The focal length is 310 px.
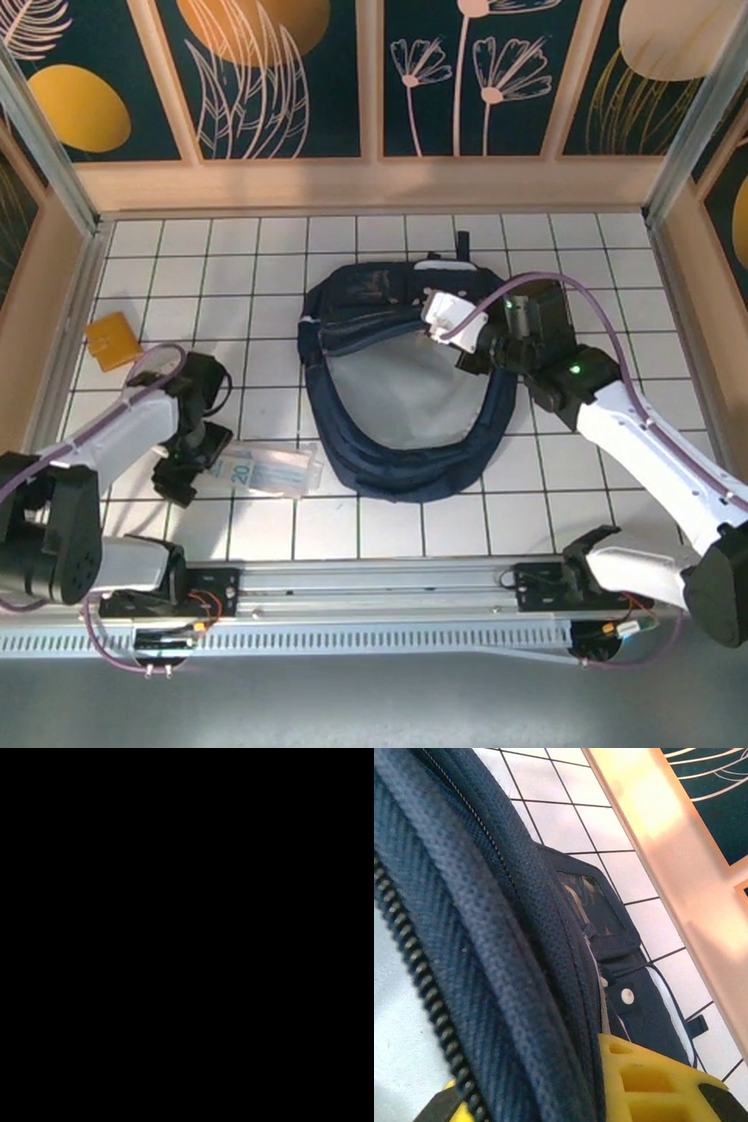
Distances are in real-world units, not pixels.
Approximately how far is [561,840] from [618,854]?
0.12 meters

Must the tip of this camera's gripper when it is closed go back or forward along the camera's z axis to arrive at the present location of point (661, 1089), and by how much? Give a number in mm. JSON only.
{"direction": "back", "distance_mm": 25}

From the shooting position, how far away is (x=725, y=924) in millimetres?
502

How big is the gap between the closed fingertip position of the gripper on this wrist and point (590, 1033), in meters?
0.03

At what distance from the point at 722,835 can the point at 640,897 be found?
16.2cm

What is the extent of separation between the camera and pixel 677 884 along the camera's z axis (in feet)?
1.82

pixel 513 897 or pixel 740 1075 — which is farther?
pixel 740 1075

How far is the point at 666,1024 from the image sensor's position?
1.003 feet

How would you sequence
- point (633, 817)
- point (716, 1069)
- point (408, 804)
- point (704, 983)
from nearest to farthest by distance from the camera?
point (408, 804) → point (716, 1069) → point (704, 983) → point (633, 817)

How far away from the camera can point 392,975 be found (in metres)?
0.28

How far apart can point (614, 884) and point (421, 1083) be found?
37.5cm

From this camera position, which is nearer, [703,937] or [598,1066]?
[598,1066]

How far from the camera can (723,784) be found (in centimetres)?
46.7

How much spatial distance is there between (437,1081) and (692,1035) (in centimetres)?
34.9

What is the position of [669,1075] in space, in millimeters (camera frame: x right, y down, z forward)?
(23, 30, 65)

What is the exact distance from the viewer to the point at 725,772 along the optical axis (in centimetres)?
46.1

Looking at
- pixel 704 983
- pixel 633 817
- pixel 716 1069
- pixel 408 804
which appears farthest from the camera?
pixel 633 817

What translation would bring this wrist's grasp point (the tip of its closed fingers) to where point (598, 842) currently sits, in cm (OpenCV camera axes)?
(5.7, -19.2, 42.8)

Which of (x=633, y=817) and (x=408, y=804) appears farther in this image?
(x=633, y=817)

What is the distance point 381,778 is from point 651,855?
1.910 feet

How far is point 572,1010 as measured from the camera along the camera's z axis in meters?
0.06

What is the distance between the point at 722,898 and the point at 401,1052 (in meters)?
0.49

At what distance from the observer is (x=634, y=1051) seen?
0.249 feet

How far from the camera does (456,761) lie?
0.06m

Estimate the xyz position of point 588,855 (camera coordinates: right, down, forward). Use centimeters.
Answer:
(4.5, -12.7, 49.4)

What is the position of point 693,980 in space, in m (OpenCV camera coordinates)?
(0.217, 0.075, 0.495)

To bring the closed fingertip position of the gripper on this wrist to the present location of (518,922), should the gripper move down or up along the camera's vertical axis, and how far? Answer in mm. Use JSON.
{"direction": "up", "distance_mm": 38}
